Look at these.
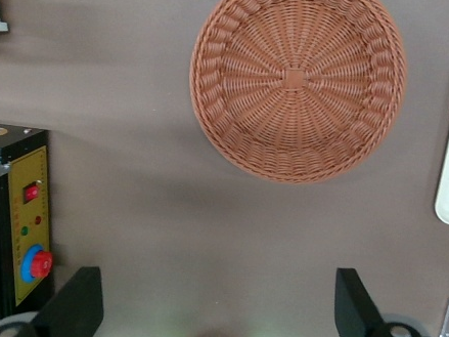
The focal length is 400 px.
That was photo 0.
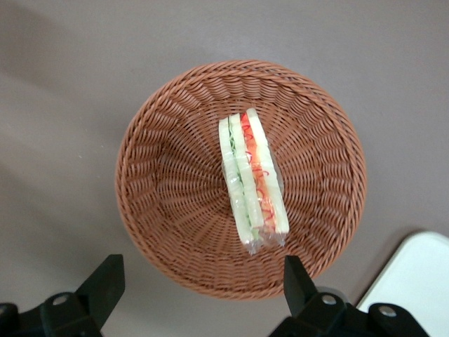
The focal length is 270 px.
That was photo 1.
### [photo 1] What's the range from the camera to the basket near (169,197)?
14.5 inches or so.

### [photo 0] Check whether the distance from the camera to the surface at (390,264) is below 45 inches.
yes

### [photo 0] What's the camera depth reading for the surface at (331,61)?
Maybe 22.0 inches.

